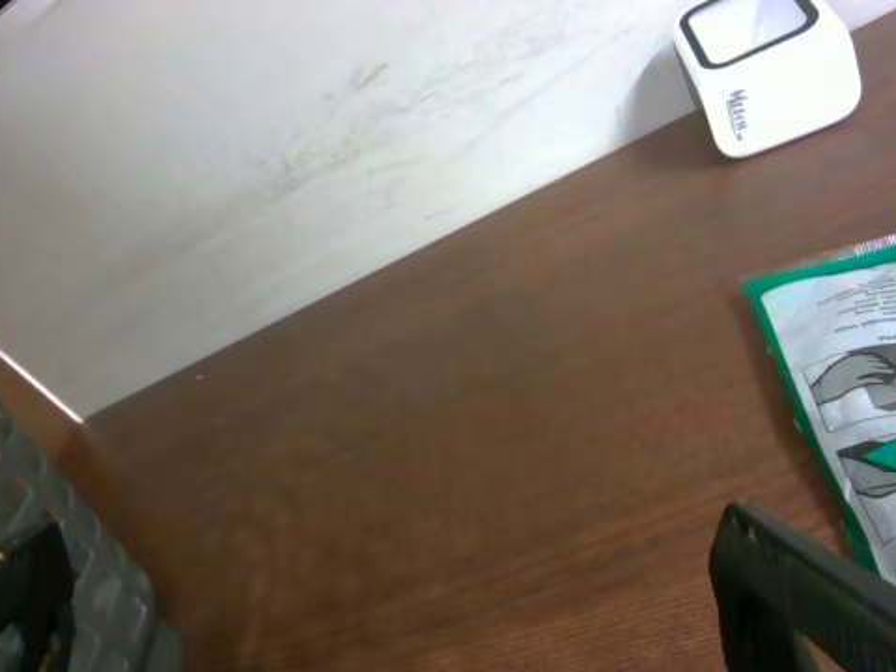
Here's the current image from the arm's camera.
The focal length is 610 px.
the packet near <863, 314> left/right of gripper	right
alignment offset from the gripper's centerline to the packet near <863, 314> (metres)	right 0.214, then down 0.035
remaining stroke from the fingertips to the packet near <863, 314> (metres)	0.171
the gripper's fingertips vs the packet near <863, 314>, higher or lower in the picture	lower
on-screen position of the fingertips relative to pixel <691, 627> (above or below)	above
